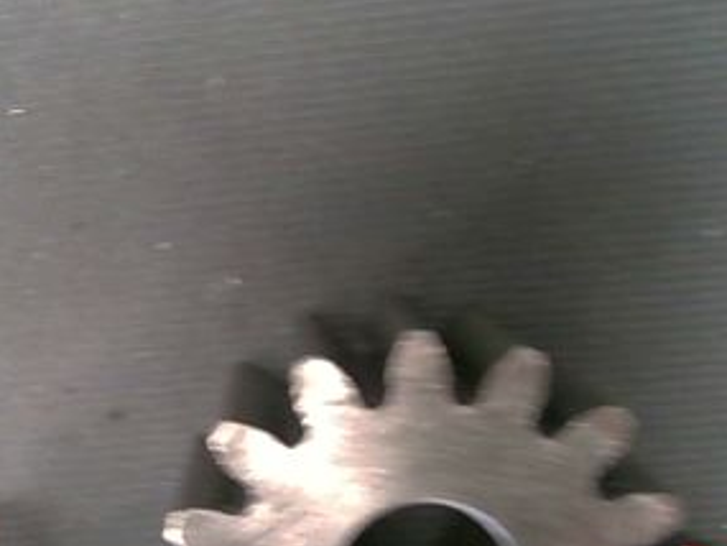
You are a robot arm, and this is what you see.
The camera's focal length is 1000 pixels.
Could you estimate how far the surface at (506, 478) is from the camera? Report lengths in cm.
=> Its depth is about 8 cm.
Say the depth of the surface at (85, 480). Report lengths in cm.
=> Its depth is about 10 cm.
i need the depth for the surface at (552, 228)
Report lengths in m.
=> About 0.10 m.
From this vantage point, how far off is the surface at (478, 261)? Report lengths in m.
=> Its depth is about 0.10 m.
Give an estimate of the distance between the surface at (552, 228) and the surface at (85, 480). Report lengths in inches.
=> approx 2 in
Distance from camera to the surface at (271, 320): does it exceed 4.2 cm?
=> Yes
